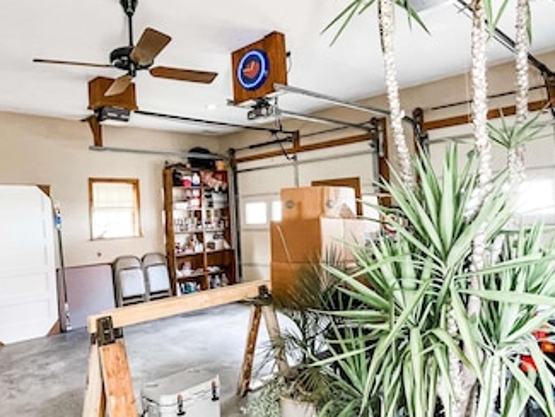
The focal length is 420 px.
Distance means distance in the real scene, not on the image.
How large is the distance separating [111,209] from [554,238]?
20.9 feet

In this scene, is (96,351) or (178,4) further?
(178,4)

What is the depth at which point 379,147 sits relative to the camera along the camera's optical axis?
649 centimetres

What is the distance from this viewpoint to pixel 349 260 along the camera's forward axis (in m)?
3.15

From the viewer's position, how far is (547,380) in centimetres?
163

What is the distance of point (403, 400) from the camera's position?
6.90ft

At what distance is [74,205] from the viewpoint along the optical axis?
20.6 ft

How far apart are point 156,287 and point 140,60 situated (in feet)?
15.6

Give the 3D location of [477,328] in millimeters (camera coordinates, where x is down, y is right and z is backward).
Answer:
(439, 696, -1670)

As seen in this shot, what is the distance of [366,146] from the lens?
6.68m

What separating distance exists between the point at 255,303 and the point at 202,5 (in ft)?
7.93

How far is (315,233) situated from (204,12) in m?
1.96

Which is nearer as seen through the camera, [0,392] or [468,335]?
[468,335]

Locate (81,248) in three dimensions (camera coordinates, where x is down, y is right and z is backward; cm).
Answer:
(66, -325, -634)

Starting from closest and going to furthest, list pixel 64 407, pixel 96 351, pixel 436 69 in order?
pixel 96 351 < pixel 64 407 < pixel 436 69

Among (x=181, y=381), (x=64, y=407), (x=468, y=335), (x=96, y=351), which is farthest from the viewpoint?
(x=64, y=407)

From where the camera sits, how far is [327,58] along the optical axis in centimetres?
470

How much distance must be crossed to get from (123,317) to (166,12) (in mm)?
2361

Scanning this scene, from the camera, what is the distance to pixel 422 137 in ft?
19.8

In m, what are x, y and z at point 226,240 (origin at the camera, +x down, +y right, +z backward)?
(0.64, -1.13, -8.34)

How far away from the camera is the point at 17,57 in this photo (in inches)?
147

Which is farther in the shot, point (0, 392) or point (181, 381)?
point (0, 392)

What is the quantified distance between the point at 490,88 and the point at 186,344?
491 cm
